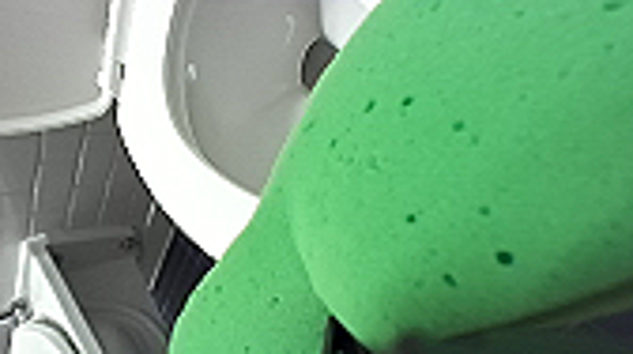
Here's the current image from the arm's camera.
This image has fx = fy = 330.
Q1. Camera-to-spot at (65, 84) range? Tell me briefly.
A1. Around 40 cm.

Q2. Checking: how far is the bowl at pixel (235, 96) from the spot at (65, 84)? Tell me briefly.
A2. Somewhere around 21 cm.

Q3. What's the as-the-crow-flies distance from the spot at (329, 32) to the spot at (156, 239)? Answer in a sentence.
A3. I'd say 97 cm.

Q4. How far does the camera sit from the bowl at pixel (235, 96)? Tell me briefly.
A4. 48 cm.

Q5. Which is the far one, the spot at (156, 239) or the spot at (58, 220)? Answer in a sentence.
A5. It's the spot at (156, 239).

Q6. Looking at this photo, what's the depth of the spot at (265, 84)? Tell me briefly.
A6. About 51 cm.

